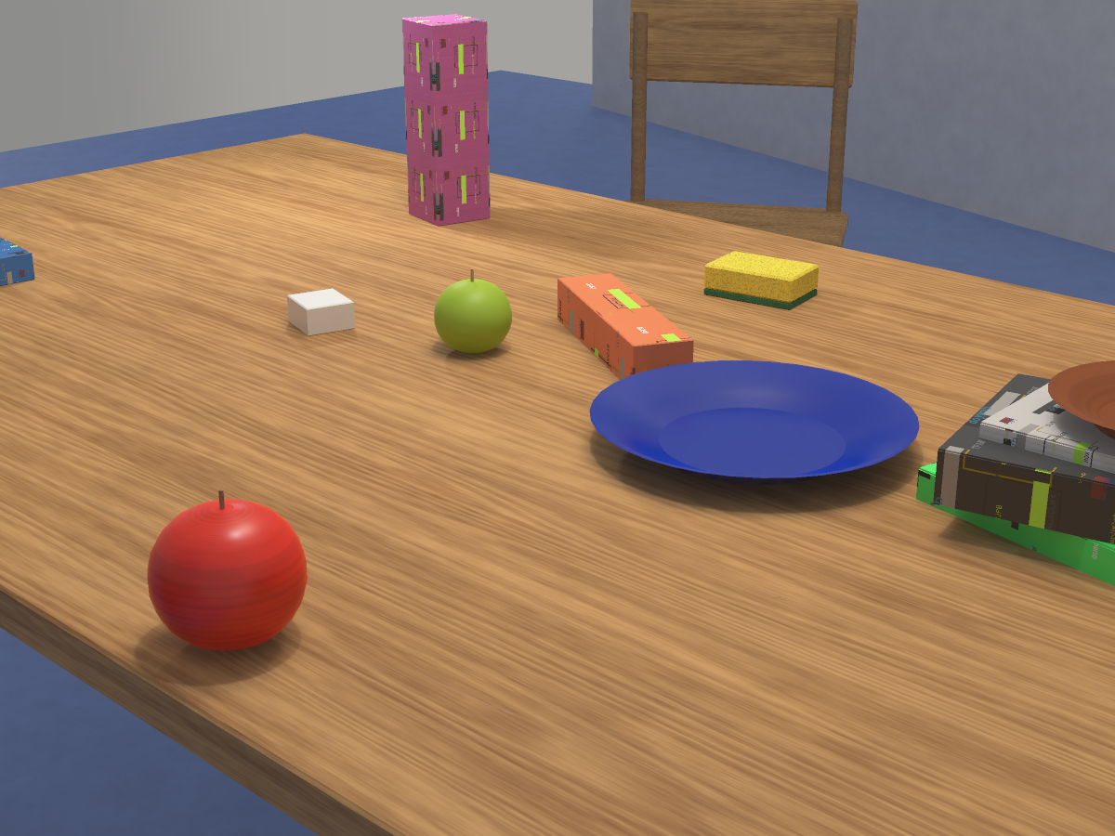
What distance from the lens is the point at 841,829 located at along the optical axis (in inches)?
27.16

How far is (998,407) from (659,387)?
0.25 metres

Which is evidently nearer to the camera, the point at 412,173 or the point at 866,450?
the point at 866,450

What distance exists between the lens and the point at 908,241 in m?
4.64

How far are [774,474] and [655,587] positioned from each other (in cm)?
17.4

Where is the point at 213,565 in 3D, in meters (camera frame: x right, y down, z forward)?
(-0.170, 0.073, 0.794)

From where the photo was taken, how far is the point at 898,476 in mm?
1046

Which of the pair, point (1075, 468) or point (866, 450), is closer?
point (1075, 468)

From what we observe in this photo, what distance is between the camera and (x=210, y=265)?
152.0 cm

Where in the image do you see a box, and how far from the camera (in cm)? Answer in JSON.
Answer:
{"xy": [620, 325], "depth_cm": 122.5}

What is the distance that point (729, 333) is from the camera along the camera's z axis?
1327 millimetres

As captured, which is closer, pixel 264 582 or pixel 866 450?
pixel 264 582

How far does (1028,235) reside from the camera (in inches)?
184.97

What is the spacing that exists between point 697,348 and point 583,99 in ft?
18.58

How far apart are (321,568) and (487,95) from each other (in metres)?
0.83

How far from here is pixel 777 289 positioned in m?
1.38

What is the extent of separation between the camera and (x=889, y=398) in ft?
3.67

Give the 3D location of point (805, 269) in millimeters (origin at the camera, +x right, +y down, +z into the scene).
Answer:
(216, -129, 1400)
